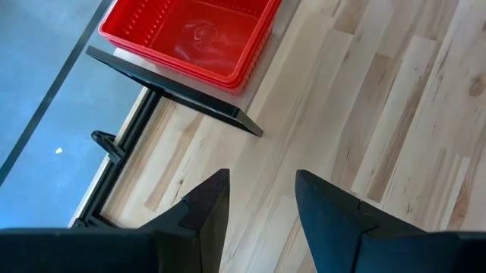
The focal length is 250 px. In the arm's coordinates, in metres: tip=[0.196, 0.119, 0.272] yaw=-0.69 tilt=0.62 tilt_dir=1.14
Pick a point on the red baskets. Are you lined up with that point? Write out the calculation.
Red baskets: pixel (193, 34)
Going straight down, the gripper lands at: (286, 195)
Error right in the image: about -0.099 m
Error up in the image: about 0.189 m
Image right, in the arm's axes = (cos(yaw), sin(yaw)) = (cos(-0.69), sin(-0.69)) = (0.771, -0.637)
Image up, in the arm's axes = (-sin(yaw), cos(yaw)) = (0.637, 0.771)
Move = error right * image right + error up * image up = -0.099 * (0.771, -0.637) + 0.189 * (0.637, 0.771) = (0.044, 0.209) m
Goal = tip + move = (0.196, 0.119) + (0.044, 0.209) = (0.240, 0.328) m
Distance to move = sqrt(0.044^2 + 0.209^2) = 0.214 m
Lined up (within 0.02 m)? 0.214 >= 0.02, so no
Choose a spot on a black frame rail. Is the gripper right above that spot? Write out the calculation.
Black frame rail: pixel (130, 149)
Going straight down, the gripper lands at: (286, 195)
Error right in the image: about -0.275 m
Error up in the image: about 0.083 m
Image right, in the arm's axes = (cos(yaw), sin(yaw)) = (cos(-0.69), sin(-0.69)) = (0.771, -0.637)
Image up, in the arm's axes = (-sin(yaw), cos(yaw)) = (0.637, 0.771)
Move = error right * image right + error up * image up = -0.275 * (0.771, -0.637) + 0.083 * (0.637, 0.771) = (-0.159, 0.239) m
Goal = tip + move = (0.196, 0.119) + (-0.159, 0.239) = (0.037, 0.358) m
Distance to move = sqrt((-0.159)^2 + 0.239^2) = 0.287 m
Lined up (within 0.02 m)? 0.287 >= 0.02, so no
